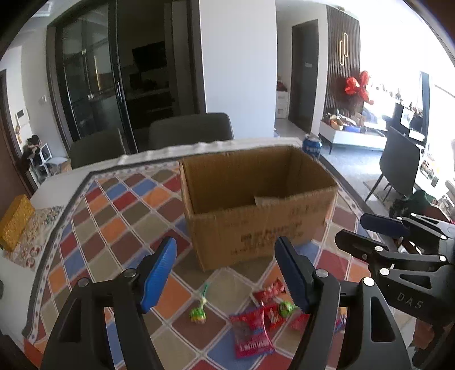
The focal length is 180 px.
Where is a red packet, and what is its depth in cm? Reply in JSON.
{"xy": [253, 341], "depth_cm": 18.3}
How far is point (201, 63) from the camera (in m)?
1.037
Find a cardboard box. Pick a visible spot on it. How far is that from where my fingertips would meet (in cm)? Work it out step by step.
Where the fingertips would meet: pixel (224, 239), depth ≈ 13.1 cm
Cardboard box: pixel (231, 230), depth ≈ 22.2 cm
Ahead = object depth - fingertip depth = 22.2 - 13.1 = 9.1 cm
Right of the fingertips ≈ 0.8 cm
Down from the fingertips ≈ 1.3 cm
Distance = sqrt(ahead^2 + right^2 + down^2) = sqrt(9.1^2 + 0.8^2 + 1.3^2) = 9.2 cm
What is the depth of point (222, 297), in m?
0.255
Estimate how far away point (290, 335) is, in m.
0.192
